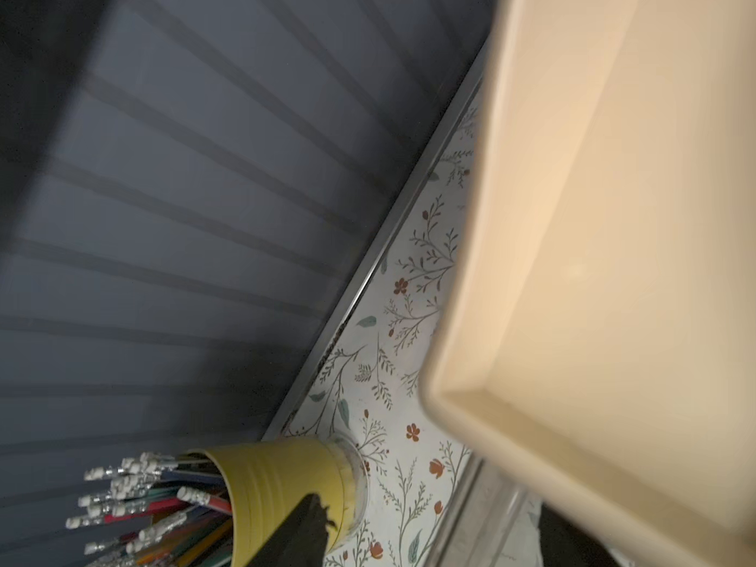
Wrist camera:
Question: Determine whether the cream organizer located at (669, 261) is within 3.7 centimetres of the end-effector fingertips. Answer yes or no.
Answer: no

